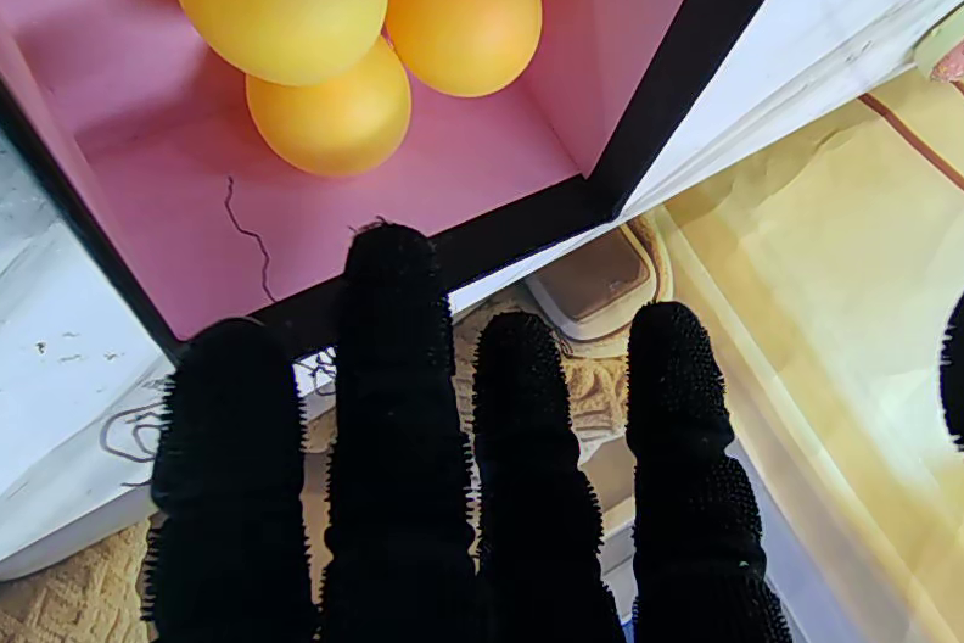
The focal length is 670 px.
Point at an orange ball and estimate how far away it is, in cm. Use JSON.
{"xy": [335, 122], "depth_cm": 15.6}
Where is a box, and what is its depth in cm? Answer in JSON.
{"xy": [216, 231], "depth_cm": 16.8}
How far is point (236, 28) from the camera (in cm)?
12.1
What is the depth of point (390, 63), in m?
0.159
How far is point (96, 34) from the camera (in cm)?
13.7
